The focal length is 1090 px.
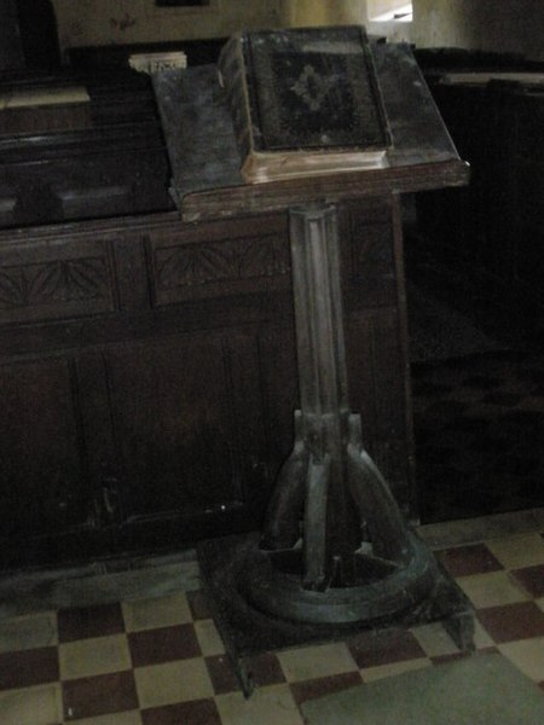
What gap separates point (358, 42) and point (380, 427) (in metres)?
1.32

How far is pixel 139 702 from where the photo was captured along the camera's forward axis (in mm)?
2797

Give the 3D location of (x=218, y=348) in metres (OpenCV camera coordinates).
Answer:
(-0.16, -0.04, 3.27)

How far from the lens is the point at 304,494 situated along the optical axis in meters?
2.93

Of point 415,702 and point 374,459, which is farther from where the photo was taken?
point 374,459

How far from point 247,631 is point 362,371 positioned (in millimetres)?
941

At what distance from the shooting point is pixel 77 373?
3.18 meters

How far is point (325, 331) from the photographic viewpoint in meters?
2.74

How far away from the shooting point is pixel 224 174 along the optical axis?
97.0 inches

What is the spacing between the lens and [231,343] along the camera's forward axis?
3271 millimetres

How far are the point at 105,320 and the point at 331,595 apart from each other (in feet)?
3.34

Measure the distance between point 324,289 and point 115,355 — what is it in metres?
0.77

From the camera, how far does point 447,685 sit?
2732 millimetres

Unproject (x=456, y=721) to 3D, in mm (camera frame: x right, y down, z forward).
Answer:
(432, 843, 2561)

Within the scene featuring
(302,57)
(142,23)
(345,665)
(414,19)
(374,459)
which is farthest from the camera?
(142,23)

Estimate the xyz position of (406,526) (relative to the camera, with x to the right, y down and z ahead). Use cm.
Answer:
(38, 46, 308)

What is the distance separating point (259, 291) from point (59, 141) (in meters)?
1.63

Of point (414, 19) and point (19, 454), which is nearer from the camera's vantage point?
point (19, 454)

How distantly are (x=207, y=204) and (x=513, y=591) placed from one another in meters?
1.53

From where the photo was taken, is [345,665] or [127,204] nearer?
[345,665]

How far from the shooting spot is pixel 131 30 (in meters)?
16.9

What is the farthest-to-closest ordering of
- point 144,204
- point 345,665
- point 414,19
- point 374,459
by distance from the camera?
point 414,19
point 144,204
point 374,459
point 345,665

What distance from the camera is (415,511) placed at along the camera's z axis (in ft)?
11.6
